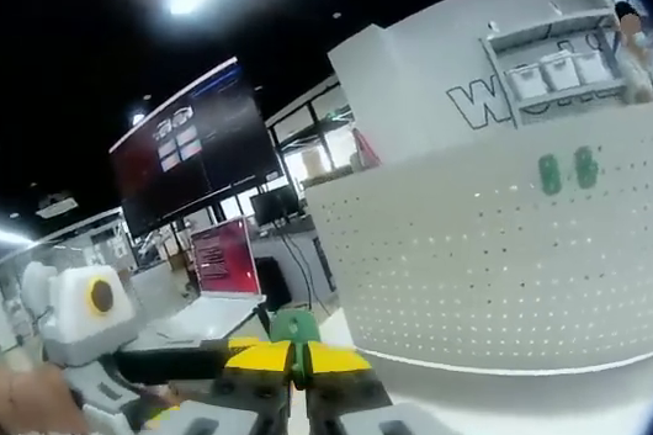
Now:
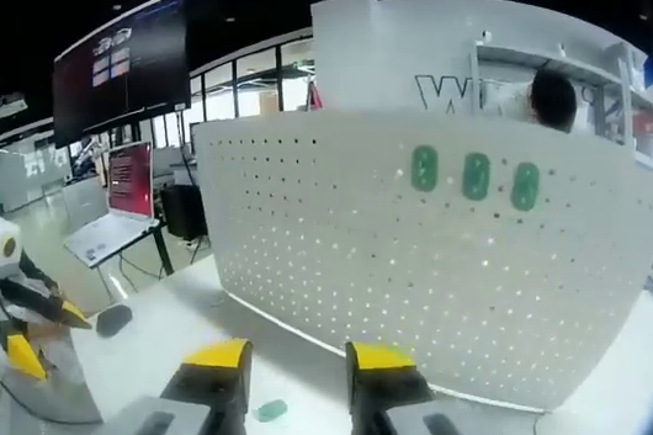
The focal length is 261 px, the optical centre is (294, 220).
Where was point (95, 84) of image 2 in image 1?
[165, 168]
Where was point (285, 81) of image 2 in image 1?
[327, 135]
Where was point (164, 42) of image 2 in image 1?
[234, 114]
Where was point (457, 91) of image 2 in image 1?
[488, 92]
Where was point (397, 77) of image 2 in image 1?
[430, 98]
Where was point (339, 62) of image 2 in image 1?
[373, 101]
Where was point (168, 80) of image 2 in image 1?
[251, 152]
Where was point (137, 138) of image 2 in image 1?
[221, 217]
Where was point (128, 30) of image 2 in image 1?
[188, 109]
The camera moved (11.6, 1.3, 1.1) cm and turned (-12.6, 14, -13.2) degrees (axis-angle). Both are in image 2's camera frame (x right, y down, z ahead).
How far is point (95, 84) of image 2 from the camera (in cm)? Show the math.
Same point in image 1: (165, 168)
Lens distortion: too large to triangulate
Estimated depth ≈ 51.9 cm
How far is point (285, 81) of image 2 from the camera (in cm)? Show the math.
Same point in image 1: (327, 135)
Lens distortion: too large to triangulate
Estimated depth ≈ 368.4 cm
